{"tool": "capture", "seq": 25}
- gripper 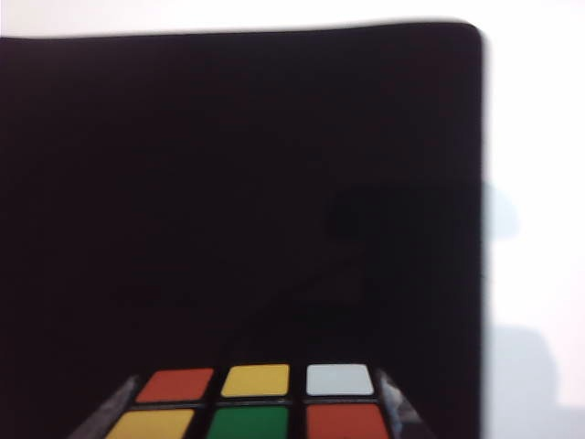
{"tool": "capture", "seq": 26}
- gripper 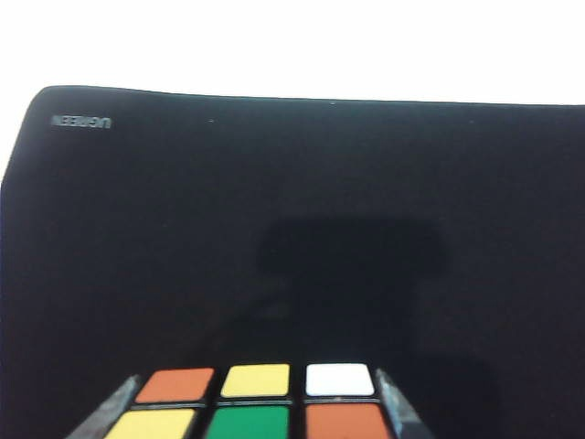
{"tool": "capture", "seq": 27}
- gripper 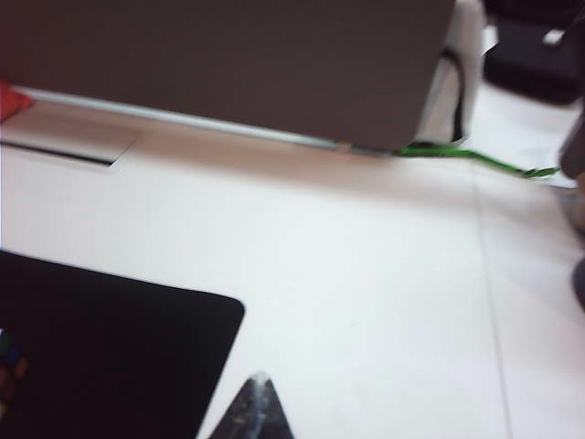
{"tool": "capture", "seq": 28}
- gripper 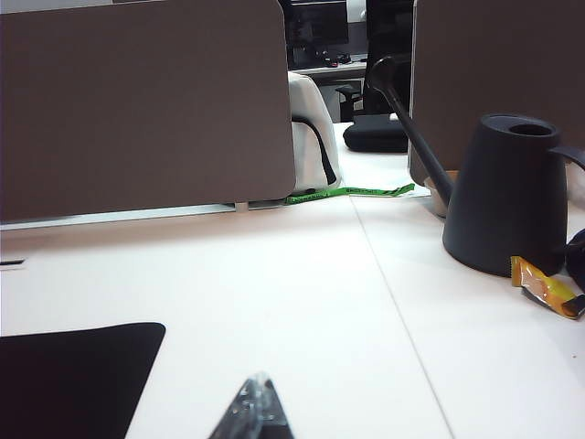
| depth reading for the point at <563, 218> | 19.0 in |
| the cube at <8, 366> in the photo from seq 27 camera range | 14.1 in |
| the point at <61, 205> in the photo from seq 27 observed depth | 20.9 in |
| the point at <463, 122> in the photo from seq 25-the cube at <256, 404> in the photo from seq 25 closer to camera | The cube at <256, 404> in the photo from seq 25 |
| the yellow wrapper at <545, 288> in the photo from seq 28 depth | 17.7 in |
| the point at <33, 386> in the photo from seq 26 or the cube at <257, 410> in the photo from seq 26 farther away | The point at <33, 386> in the photo from seq 26 |
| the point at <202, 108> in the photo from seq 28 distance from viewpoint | 26.0 in |
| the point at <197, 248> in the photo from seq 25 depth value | 8.7 in |
